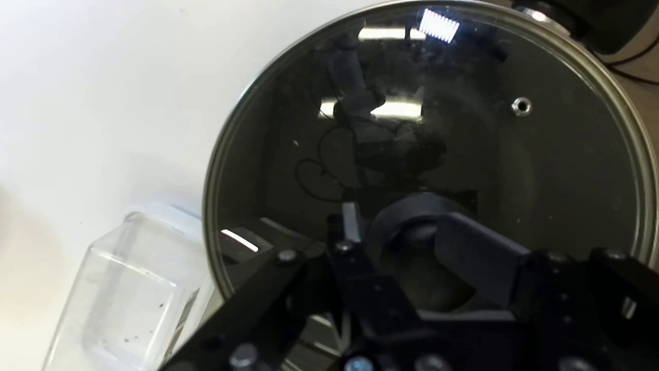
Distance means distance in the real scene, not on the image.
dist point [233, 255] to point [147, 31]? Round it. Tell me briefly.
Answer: Close to 0.22 m.
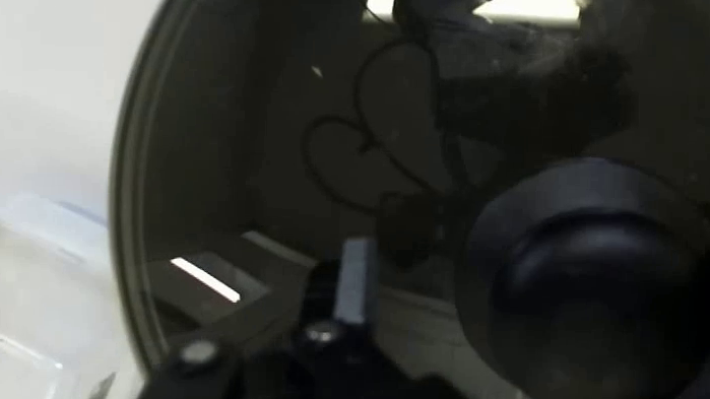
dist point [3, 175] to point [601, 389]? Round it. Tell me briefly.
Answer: Close to 0.28 m.
